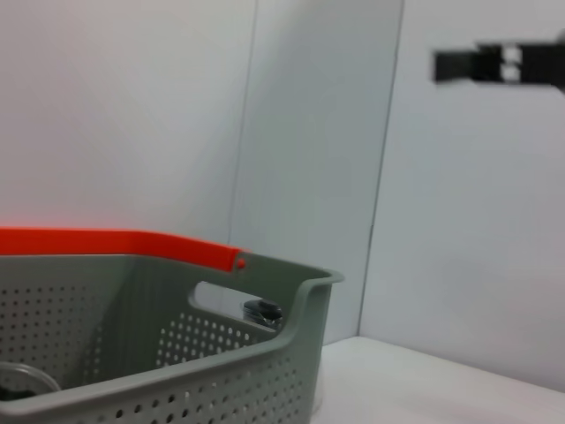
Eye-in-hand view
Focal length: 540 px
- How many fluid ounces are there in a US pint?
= There are 16 US fluid ounces in a US pint.
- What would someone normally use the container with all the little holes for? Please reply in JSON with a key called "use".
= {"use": "holding, storing and carrying household items"}
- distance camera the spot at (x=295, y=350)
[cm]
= 36.3
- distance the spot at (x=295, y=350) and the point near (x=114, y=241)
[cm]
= 23.9
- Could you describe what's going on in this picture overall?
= A grey-green plastic basket with small round holes sits on a white surface, with pale panels behind it. A bright orange-red strip runs along part of the basket's rim, and something dark and shiny is by its handle opening. A blurry black shape with white marks juts in at the upper right.
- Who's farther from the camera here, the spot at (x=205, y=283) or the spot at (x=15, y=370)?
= spot at (x=205, y=283)
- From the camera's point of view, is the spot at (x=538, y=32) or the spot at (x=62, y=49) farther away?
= spot at (x=538, y=32)
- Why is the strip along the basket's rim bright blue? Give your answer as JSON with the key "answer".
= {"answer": "The strip isn't blue; it is bright orange-red, and the photo doesn't show why that colour was chosen."}
